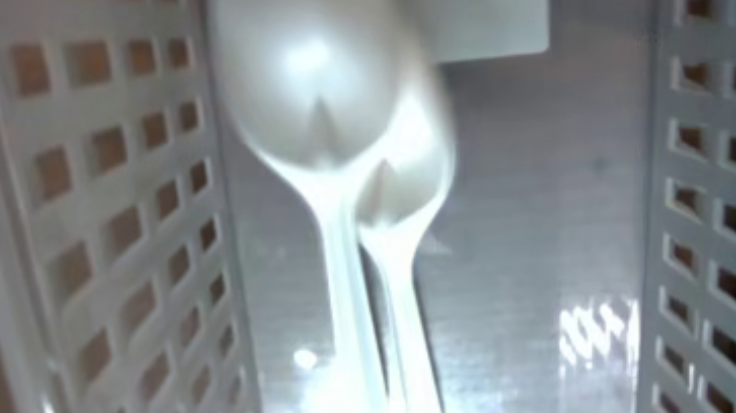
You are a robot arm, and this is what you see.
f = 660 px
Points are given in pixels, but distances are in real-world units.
Measured point to point, pixel (576,213) and pixel (564,331) are 32mm apart.
Of pixel (617,169) and pixel (71,17), the one farther from the camera is pixel (617,169).
The range from the camera to pixel (353,185) is 150mm.
In camera coordinates, pixel (576,213) has a depth of 164mm.
Pixel (564,331) sits 172mm from the camera.
The 3D distance between pixel (353,185) and pixel (684,59) comes to 76mm.
In this image, the depth of pixel (684,59) is roughly 144mm.
The z-distance from the camera to pixel (657,140) is 158mm.
